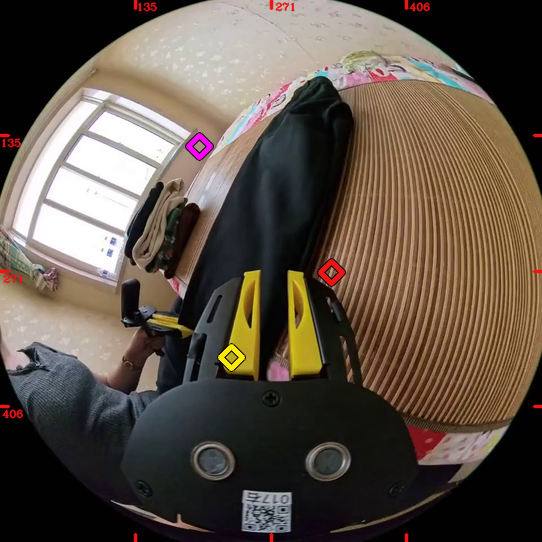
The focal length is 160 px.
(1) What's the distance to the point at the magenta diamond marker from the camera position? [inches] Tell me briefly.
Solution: Approximately 46.6 in.
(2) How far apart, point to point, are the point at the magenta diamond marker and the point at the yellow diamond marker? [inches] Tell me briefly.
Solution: That's roughly 73.8 in.
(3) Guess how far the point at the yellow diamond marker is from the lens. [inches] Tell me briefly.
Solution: Around 2.5 in.
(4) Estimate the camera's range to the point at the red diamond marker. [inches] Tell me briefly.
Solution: 6.1 in, roughly.
